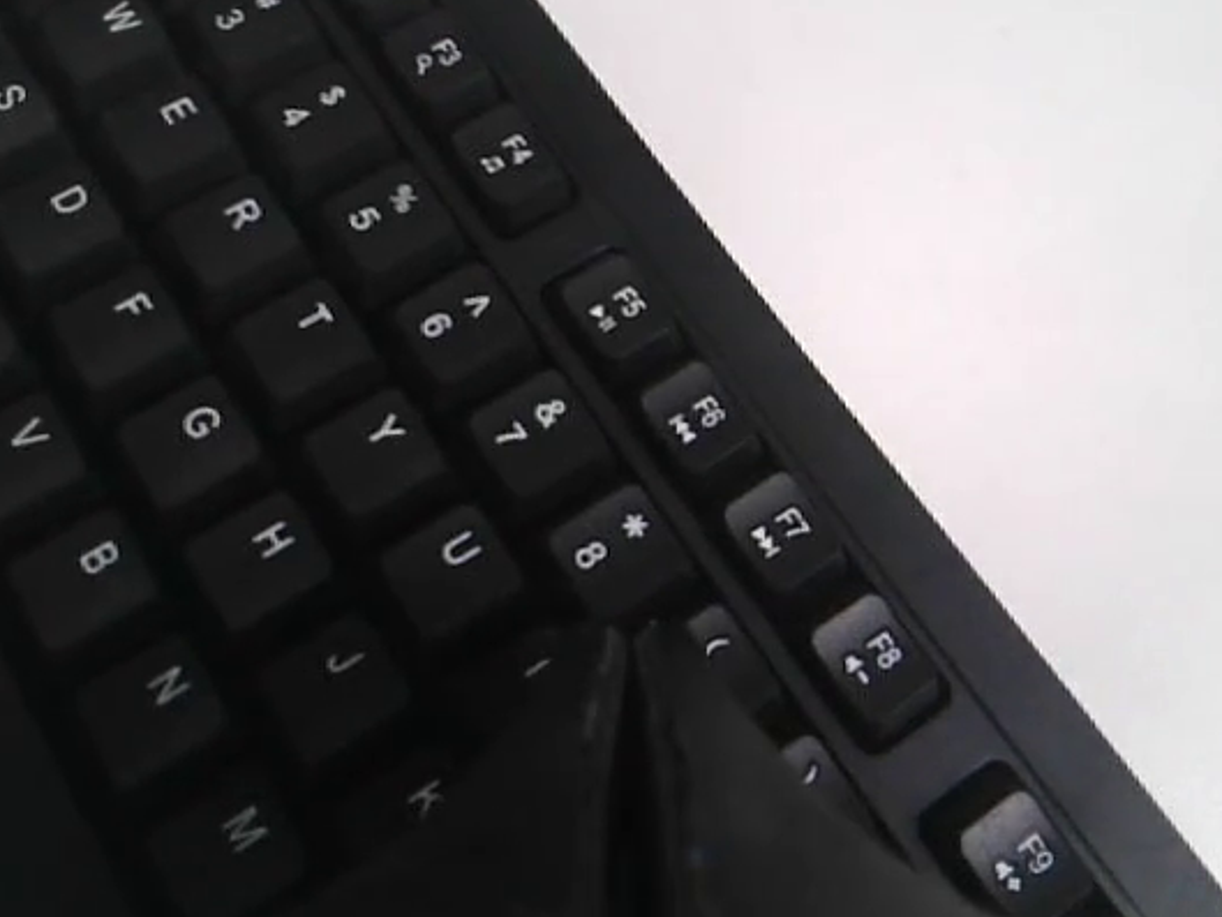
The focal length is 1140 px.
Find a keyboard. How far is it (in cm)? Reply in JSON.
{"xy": [303, 384], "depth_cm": 15.0}
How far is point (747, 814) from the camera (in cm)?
7.8
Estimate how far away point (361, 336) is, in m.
0.153
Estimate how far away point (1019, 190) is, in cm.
19.6
